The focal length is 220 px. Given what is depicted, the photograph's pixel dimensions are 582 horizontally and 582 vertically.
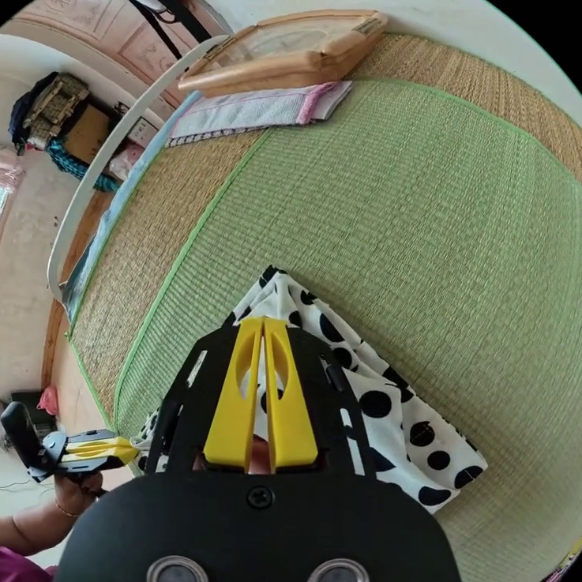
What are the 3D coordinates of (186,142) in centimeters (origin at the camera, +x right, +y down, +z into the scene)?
(-18.3, -29.0, 34.5)

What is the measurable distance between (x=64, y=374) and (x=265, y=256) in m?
2.939

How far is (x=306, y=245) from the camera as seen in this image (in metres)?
0.219

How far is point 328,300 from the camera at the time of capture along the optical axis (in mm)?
200

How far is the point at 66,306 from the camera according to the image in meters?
0.404

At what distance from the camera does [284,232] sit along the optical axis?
23.1cm

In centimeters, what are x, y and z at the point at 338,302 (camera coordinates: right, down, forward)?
(4.2, 1.0, 19.6)

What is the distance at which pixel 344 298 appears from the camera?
0.641 feet

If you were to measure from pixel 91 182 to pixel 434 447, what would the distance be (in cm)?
74.1

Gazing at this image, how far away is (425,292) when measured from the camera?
0.172 meters

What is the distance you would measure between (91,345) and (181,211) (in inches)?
13.05

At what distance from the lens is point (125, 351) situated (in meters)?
0.283

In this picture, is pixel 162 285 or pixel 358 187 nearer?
pixel 358 187

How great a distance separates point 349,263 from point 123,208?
0.473 m

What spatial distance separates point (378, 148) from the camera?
214 mm

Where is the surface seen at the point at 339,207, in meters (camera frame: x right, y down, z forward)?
(0.049, -0.084, 0.216)

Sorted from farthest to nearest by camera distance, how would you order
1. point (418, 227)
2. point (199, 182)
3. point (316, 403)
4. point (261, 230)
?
1. point (199, 182)
2. point (261, 230)
3. point (418, 227)
4. point (316, 403)

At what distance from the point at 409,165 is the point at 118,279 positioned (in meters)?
0.472

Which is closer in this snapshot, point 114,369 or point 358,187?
point 358,187

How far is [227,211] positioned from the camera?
26.6cm

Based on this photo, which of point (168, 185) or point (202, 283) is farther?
point (168, 185)

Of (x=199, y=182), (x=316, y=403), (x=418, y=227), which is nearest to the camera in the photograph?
(x=316, y=403)

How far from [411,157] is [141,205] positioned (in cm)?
43.5
